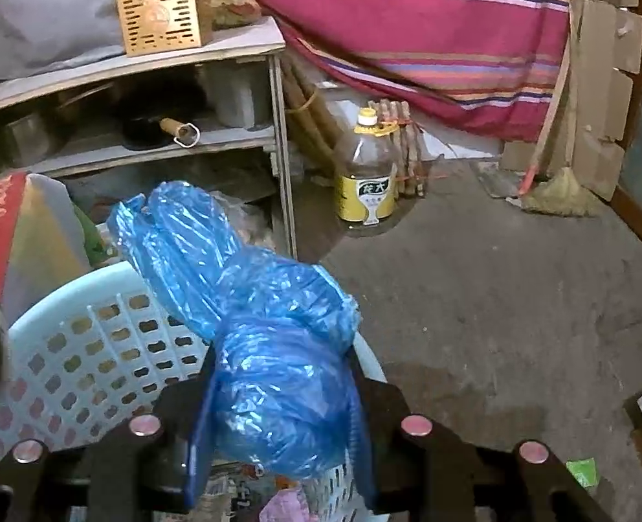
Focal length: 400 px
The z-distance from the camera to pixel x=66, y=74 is 57.8 centimetres.
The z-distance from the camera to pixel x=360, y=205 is 100.8 centimetres.
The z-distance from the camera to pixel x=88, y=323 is 24.6 centimetres.
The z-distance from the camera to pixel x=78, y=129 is 82.4 centimetres.
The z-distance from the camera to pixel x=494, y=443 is 64.9 centimetres.
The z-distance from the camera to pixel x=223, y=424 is 9.0 centimetres.
